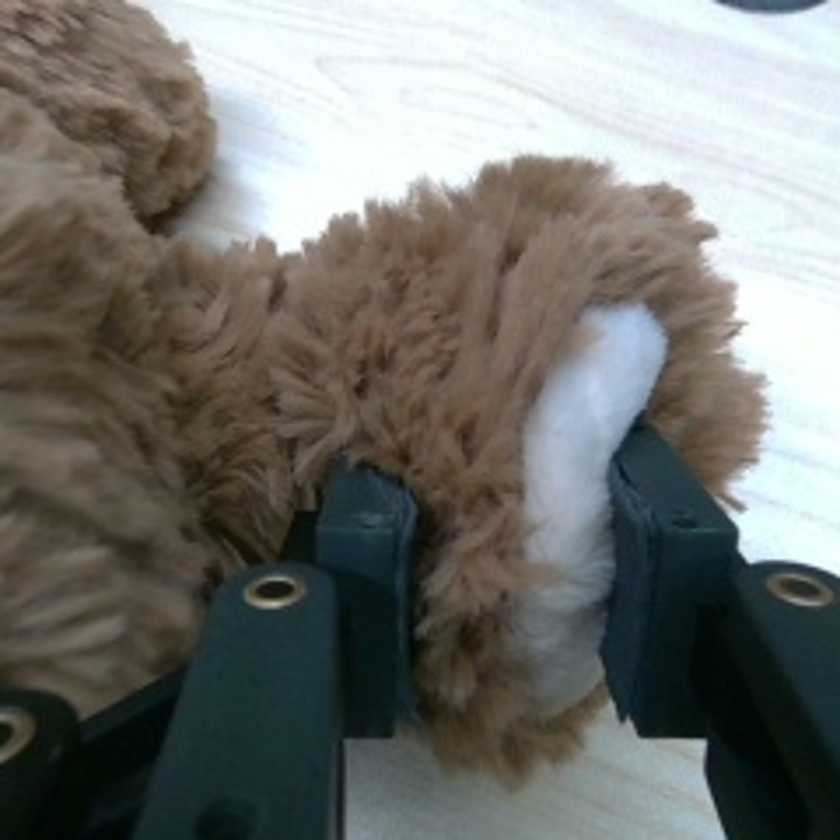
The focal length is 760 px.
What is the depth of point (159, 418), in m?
0.09
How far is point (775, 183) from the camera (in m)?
0.18
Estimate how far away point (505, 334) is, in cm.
8.2
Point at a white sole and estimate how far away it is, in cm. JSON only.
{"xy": [586, 456], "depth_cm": 8.1}
